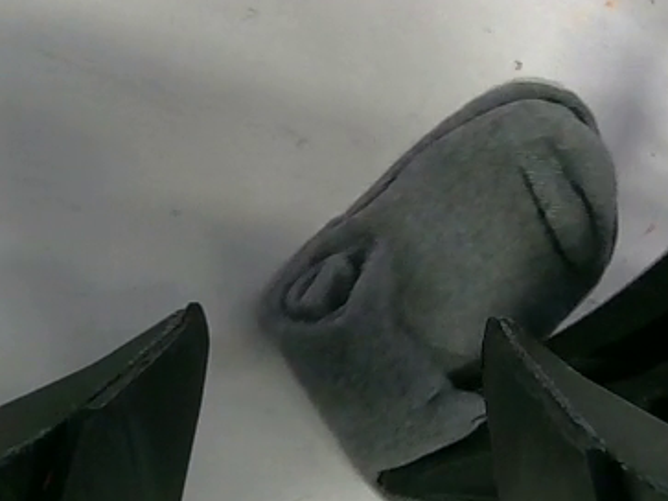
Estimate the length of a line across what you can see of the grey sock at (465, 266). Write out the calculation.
Actual size ≈ 12.1 cm
Endpoints: (314, 404), (603, 143)
Size in pixels = √((603 − 314)² + (404 − 143)²) = 389 px
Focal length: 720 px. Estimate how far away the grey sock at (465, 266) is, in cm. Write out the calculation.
Distance = focal length × actual size ÷ size in pixels = 720 × 12.1 ÷ 389 = 22.4 cm
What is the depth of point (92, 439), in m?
0.090
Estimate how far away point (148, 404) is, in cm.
11.1
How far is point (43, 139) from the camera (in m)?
0.146
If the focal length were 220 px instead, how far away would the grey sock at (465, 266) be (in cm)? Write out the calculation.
Distance = focal length × actual size ÷ size in pixels = 220 × 12.1 ÷ 389 = 6.8 cm
